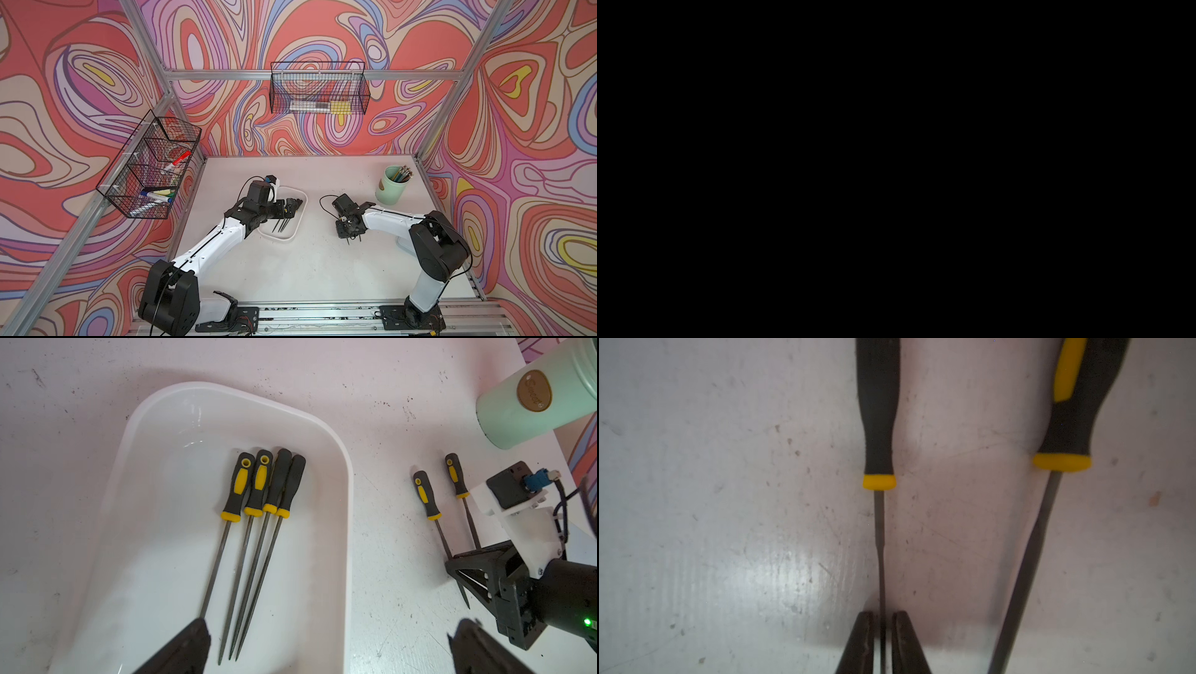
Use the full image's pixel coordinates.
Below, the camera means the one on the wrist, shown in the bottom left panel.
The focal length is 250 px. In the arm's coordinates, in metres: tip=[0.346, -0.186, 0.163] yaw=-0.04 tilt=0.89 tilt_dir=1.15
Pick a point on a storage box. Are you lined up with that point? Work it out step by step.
Storage box: pixel (342, 502)
Going straight down, the gripper lands at: (259, 606)
Gap right in the image ≈ 0.057 m
Gap up in the image ≈ 0.083 m
Image right, in the arm's axes = (cos(yaw), sin(yaw)) = (cos(-0.04), sin(-0.04)) = (0.999, -0.040)
Image up, in the arm's axes = (-sin(yaw), cos(yaw)) = (0.040, 0.999)
Move = gap right × image right + gap up × image up = 0.057 × (0.999, -0.040) + 0.083 × (0.040, 0.999) = (0.060, 0.081) m
Target = tip + move = (0.346, -0.186) + (0.060, 0.081) = (0.406, -0.105) m
Length of the move = √(0.060² + 0.081²) = 0.101 m
Lined up (within 0.02 m)? 0.101 ≥ 0.02, so no
